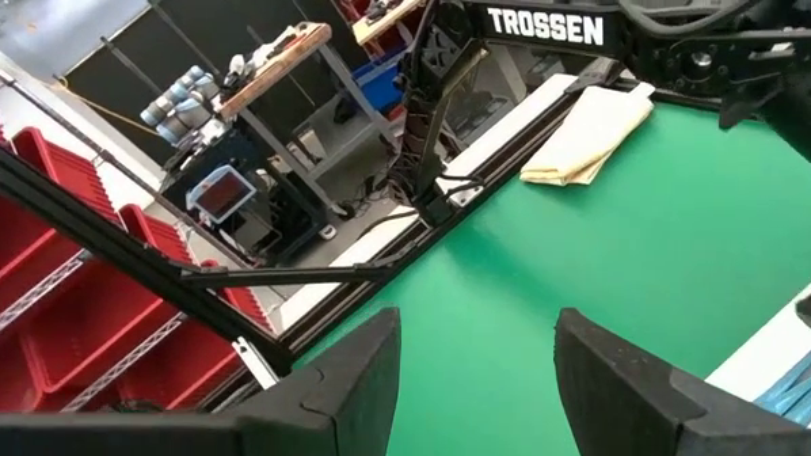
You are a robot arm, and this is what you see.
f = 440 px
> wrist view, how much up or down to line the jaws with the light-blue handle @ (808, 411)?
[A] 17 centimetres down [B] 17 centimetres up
A
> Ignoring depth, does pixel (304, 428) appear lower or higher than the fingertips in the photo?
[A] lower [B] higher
A
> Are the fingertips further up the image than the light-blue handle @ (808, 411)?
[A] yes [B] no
A
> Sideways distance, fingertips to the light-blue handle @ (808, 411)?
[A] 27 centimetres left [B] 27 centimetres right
B
